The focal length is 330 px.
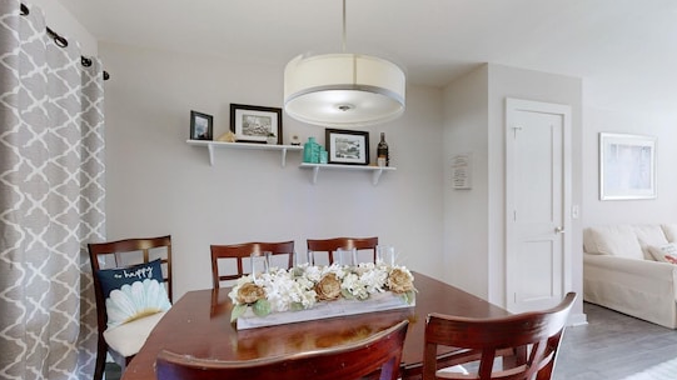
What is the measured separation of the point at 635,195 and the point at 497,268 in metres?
3.11

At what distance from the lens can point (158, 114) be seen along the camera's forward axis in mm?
2692

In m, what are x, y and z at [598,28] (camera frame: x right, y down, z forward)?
(1.82, -1.13, 2.28)

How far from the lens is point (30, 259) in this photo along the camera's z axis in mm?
1595

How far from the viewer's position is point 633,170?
440cm

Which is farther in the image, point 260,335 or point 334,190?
point 334,190

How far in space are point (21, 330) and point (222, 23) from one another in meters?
2.04

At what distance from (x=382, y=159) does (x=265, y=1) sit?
5.26 ft

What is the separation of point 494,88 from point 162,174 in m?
2.90

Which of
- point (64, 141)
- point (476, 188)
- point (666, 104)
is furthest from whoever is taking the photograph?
point (666, 104)

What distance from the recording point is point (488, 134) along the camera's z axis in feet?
9.39

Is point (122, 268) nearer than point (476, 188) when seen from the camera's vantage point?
Yes

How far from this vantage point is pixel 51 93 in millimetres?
1834

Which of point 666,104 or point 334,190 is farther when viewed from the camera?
point 666,104

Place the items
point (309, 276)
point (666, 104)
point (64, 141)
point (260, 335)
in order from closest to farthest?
point (260, 335) < point (309, 276) < point (64, 141) < point (666, 104)

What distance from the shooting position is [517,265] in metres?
2.92

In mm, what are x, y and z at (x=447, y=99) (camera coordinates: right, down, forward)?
(1139, -942, 3434)

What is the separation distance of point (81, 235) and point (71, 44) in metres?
1.17

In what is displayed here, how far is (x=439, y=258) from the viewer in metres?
3.41

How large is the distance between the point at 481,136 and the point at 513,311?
5.24ft

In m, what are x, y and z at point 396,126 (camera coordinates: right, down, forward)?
(0.58, -0.63, 3.32)

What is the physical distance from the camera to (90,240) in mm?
2240

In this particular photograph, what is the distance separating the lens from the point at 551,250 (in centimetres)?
305
